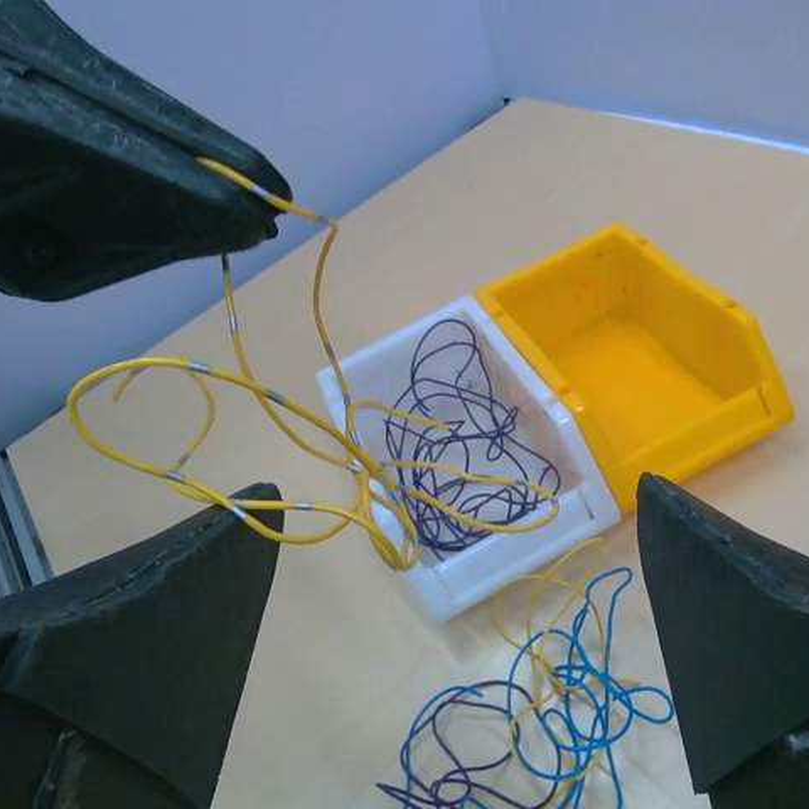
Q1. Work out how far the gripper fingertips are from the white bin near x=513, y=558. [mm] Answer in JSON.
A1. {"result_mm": 226}

